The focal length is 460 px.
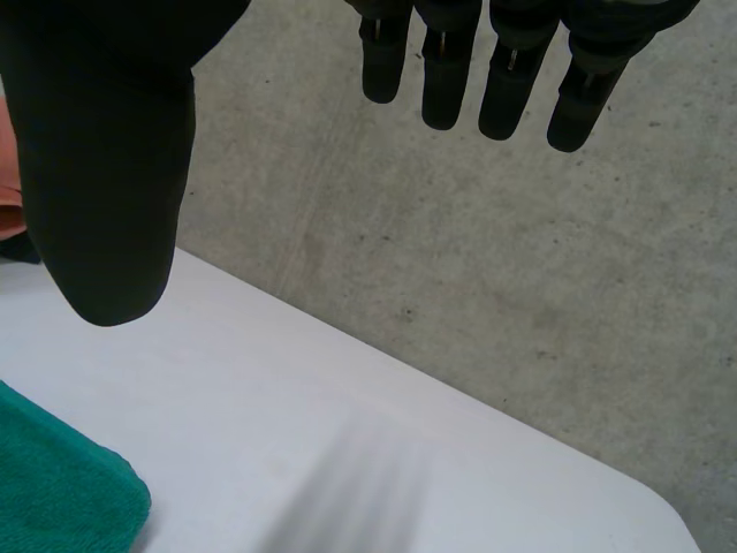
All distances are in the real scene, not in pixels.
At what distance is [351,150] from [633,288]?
44.2 centimetres

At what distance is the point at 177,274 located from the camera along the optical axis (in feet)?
2.26

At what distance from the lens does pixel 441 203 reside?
26.06 inches

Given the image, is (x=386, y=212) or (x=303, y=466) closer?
(x=303, y=466)

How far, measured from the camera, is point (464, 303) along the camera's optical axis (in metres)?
0.68

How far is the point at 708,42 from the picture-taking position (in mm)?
543

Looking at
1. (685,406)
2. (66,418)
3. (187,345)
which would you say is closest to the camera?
(66,418)

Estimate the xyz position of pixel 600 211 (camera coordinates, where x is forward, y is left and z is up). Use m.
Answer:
(0.605, -0.316, 0.082)

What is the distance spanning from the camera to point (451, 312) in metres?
0.68

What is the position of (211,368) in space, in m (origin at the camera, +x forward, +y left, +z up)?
(0.490, 0.166, -0.103)

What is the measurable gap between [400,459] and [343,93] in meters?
0.51

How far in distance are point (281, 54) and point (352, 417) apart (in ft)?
1.79

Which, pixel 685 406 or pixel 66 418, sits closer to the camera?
pixel 66 418

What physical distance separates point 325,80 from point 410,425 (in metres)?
0.51

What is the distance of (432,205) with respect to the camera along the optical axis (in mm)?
666

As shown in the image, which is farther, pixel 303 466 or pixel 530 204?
pixel 530 204

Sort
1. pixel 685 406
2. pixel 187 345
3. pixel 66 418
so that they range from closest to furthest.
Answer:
pixel 66 418, pixel 187 345, pixel 685 406

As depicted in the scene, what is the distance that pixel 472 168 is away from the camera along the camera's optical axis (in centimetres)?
64.2

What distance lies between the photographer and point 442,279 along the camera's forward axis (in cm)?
67.8

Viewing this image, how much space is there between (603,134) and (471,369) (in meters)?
0.37

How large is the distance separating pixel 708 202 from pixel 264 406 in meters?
0.59

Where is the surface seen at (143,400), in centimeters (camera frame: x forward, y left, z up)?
(40.4, 19.8, -11.4)

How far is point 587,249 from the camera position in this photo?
616 mm
